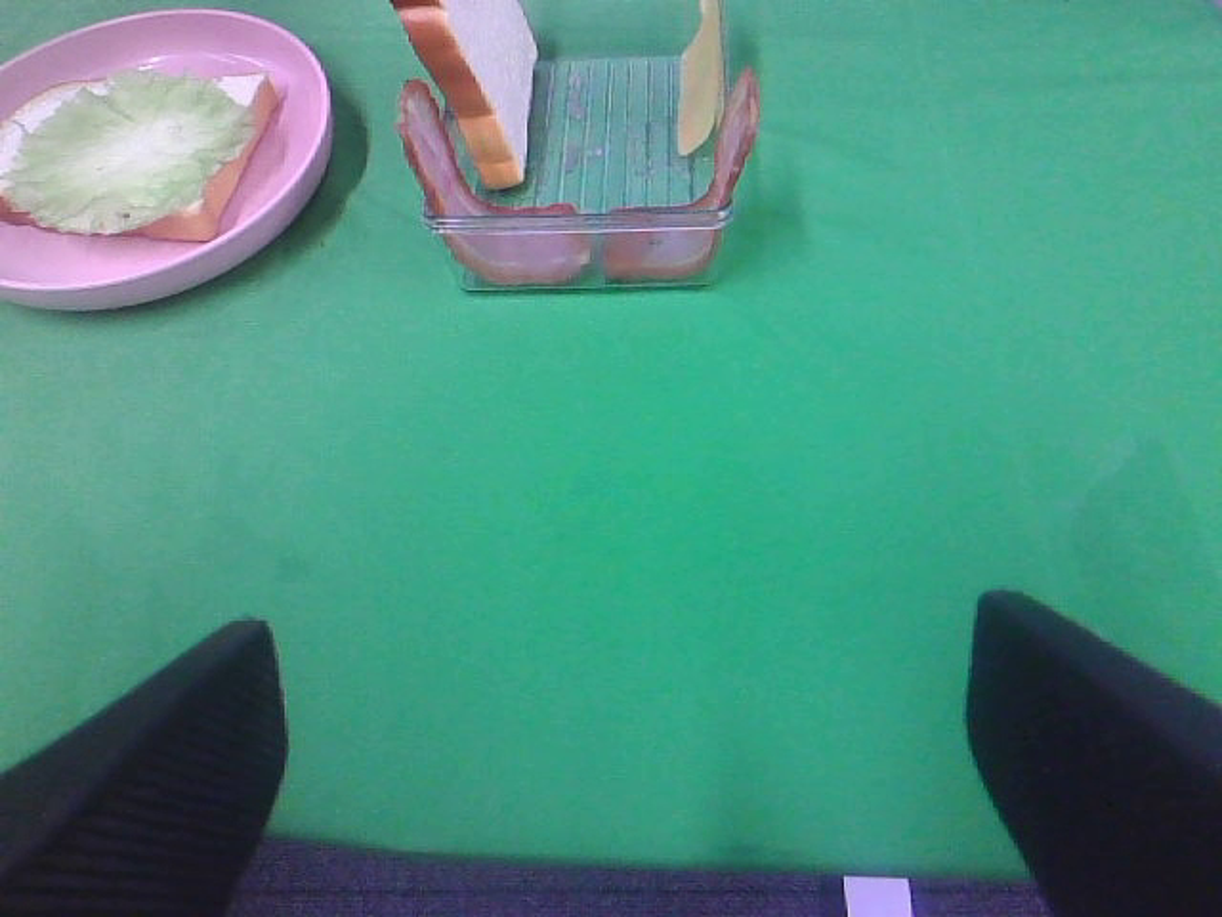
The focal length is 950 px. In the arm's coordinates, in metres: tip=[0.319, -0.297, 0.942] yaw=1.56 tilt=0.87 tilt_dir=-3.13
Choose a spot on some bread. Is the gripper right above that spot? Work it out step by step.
Bread: at (478, 48)
Where the gripper would land: (607, 842)
Offset right in the picture ≈ -0.059 m
Offset up in the picture ≈ 0.325 m
Picture right, in the arm's axes = (cos(yaw), sin(yaw)) = (cos(1.56), sin(1.56)) = (0.011, 1.000)
Picture up, in the arm's axes = (-sin(yaw), cos(yaw)) = (-1.000, 0.011)
Move = offset right × picture right + offset up × picture up = -0.059 × (0.011, 1.000) + 0.325 × (-1.000, 0.011) = (-0.326, -0.055) m
Target = tip + move = (0.319, -0.297) + (-0.326, -0.055) = (-0.007, -0.352) m
Length of the move = √((-0.326)² + (-0.055)²) = 0.331 m
Lined up (within 0.02 m)? 0.331 ≥ 0.02, so no
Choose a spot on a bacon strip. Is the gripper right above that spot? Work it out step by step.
Bacon strip: at (516, 258)
Where the gripper would land: (607, 842)
Offset right in the picture ≈ -0.041 m
Offset up in the picture ≈ 0.235 m
Picture right, in the arm's axes = (cos(yaw), sin(yaw)) = (cos(1.56), sin(1.56)) = (0.011, 1.000)
Picture up, in the arm's axes = (-sin(yaw), cos(yaw)) = (-1.000, 0.011)
Move = offset right × picture right + offset up × picture up = -0.041 × (0.011, 1.000) + 0.235 × (-1.000, 0.011) = (-0.235, -0.038) m
Target = tip + move = (0.319, -0.297) + (-0.235, -0.038) = (0.084, -0.335) m
Length of the move = √((-0.235)² + (-0.038)²) = 0.238 m
Lined up (within 0.02 m)? 0.238 ≥ 0.02, so no
